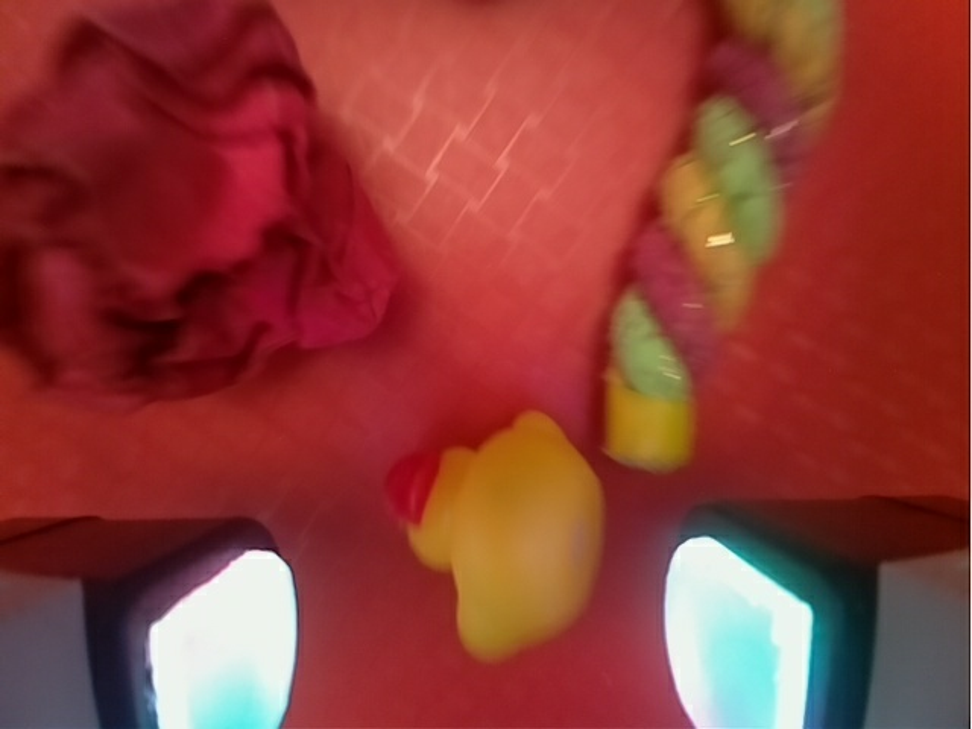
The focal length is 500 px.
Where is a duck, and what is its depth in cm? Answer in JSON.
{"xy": [517, 533], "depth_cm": 6.5}
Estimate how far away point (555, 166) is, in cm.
8.0
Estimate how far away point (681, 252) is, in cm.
7.1
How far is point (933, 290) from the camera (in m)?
0.09
